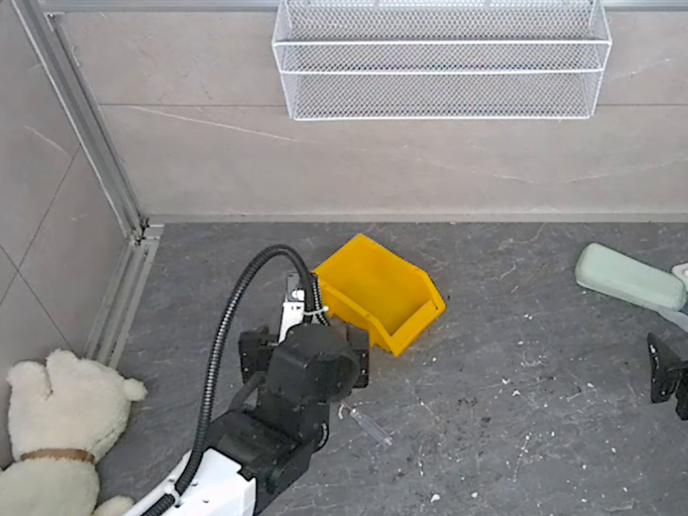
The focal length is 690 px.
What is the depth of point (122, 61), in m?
1.02
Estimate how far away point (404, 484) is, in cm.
92.1
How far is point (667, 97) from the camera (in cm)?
108.5
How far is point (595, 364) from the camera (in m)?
1.04
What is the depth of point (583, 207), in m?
1.26
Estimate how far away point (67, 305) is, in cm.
105.8
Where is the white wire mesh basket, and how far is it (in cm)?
(326, 68), 95.8 cm
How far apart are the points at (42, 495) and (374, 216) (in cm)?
67.6
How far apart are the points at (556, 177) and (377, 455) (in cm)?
57.7
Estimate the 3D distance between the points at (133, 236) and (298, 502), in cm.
63.6
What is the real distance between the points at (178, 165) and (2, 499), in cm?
57.9
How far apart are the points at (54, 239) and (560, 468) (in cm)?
80.7
